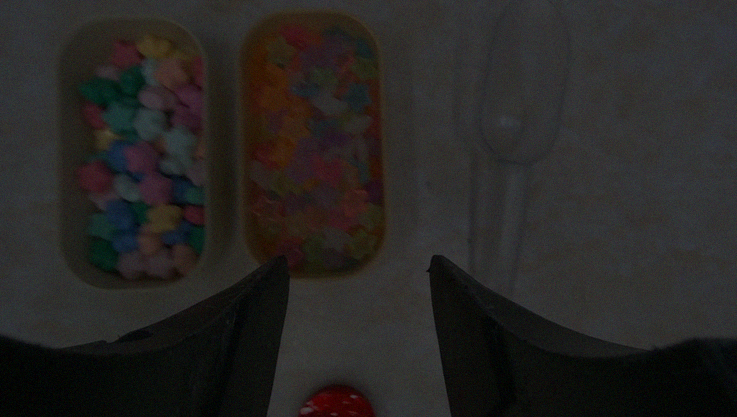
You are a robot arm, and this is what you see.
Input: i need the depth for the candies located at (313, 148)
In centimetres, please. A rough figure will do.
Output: Around 27 centimeters
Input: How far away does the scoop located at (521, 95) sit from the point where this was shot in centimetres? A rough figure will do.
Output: Around 31 centimeters
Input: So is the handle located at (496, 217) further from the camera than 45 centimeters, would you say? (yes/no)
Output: No
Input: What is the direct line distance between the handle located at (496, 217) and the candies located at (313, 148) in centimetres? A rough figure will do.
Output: Around 16 centimeters
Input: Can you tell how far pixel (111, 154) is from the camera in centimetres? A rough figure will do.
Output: Around 27 centimeters
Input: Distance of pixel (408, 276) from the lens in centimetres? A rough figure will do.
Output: Around 30 centimeters
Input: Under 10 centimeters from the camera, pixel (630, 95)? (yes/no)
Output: No
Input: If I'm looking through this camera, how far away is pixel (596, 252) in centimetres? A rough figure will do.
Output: Around 31 centimeters
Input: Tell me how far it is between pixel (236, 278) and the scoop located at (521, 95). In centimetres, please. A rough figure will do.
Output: Around 28 centimeters
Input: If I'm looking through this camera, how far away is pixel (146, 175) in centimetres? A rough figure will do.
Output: Around 27 centimeters
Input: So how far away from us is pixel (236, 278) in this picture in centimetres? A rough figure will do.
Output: Around 30 centimeters
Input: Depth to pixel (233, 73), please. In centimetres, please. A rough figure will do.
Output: Around 30 centimeters
